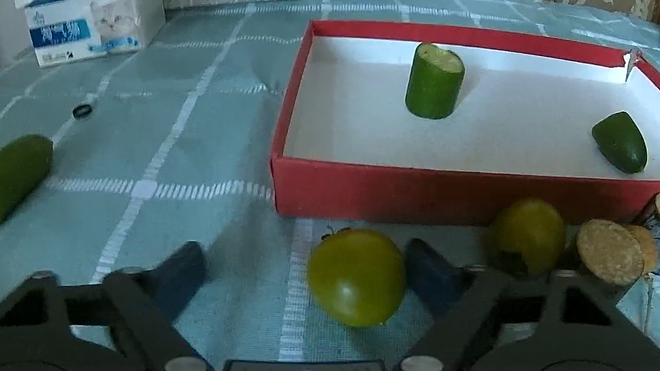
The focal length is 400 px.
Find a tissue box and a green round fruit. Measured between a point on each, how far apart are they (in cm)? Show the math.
Tissue box: at (107, 14), depth ≈ 33.8 cm
Green round fruit: at (354, 273), depth ≈ 12.7 cm
Gap across the image ≈ 27.0 cm
Depth gap = 33.8 − 12.7 = 21.1 cm
Straight-line distance = √(gap across the image² + depth gap²) = √(27.0² + 21.1²) = 34.3 cm
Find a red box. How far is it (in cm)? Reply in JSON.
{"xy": [309, 186], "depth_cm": 17.1}
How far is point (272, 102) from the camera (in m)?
0.271
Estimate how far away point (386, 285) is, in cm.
12.7
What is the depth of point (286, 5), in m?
0.458
